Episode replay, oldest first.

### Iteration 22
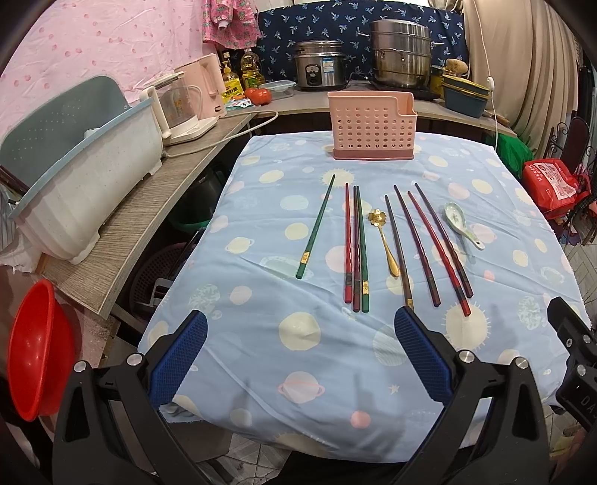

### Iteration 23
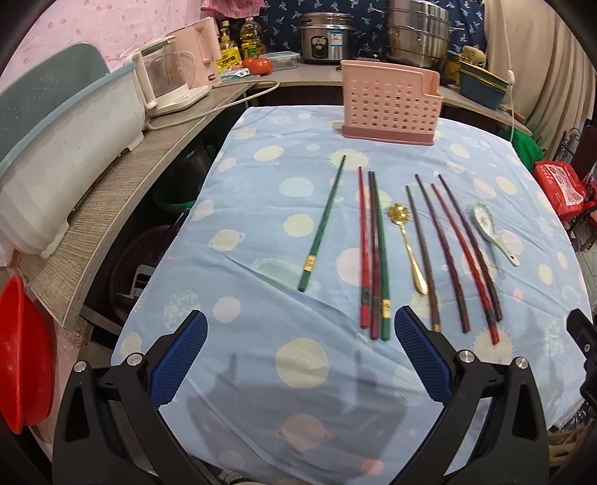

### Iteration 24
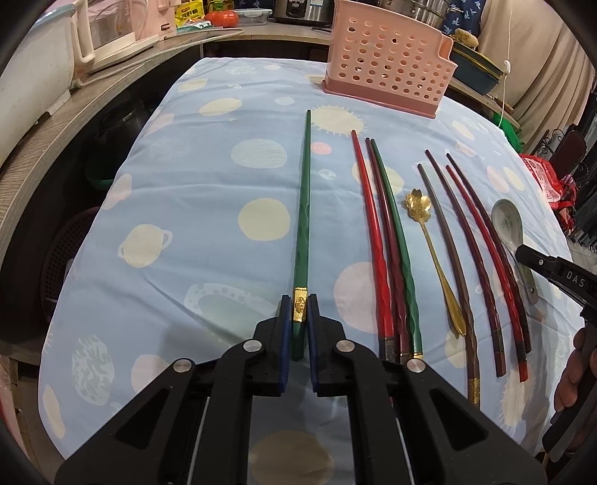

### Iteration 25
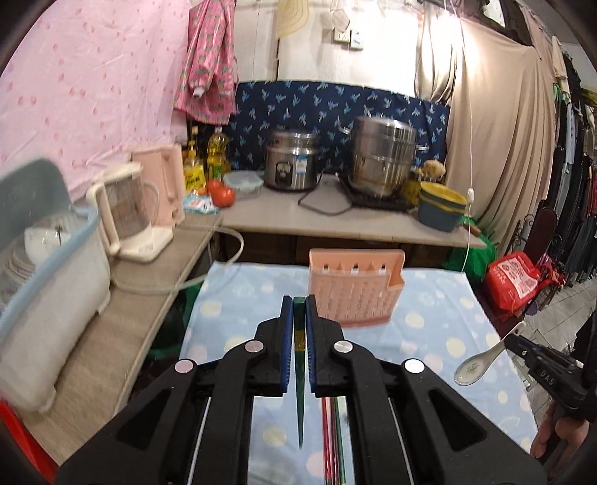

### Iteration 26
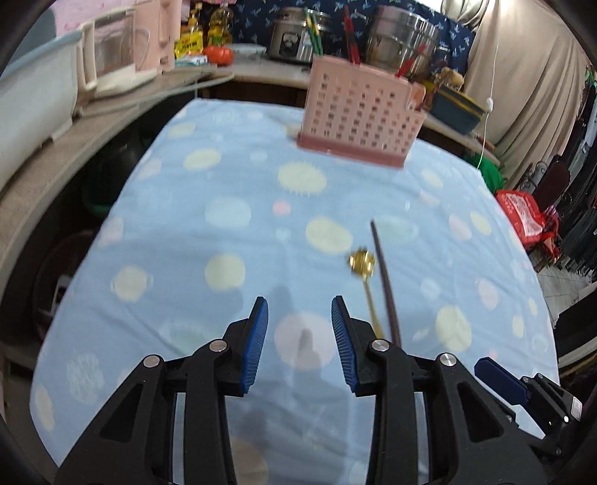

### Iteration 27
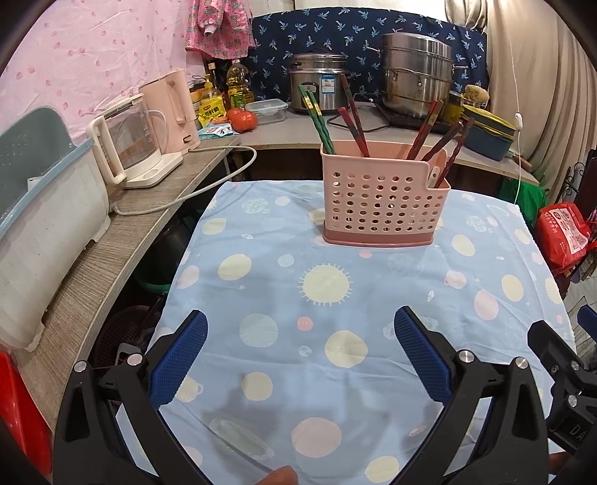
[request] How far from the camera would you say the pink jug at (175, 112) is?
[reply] 462 mm
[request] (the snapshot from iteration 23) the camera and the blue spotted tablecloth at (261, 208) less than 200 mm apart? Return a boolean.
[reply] false
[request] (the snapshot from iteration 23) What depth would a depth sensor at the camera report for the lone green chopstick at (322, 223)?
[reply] 266 mm
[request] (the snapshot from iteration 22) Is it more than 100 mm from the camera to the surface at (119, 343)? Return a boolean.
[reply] true
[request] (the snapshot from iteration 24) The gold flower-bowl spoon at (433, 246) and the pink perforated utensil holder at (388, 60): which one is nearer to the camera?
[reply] the gold flower-bowl spoon
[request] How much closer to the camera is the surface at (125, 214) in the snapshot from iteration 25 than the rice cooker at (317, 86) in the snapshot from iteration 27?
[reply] 271 mm
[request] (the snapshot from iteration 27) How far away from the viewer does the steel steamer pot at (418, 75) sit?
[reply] 522 mm
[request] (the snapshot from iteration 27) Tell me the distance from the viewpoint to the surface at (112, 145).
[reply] 349 mm
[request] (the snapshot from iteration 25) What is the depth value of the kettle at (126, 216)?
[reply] 434 mm
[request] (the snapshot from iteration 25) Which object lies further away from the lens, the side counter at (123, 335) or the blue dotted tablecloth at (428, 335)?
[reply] the blue dotted tablecloth
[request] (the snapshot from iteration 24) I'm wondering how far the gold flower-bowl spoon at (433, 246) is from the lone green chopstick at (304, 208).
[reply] 102 mm
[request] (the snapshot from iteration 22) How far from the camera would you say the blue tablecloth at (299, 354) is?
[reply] 217 mm
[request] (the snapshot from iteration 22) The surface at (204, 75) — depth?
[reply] 547 mm
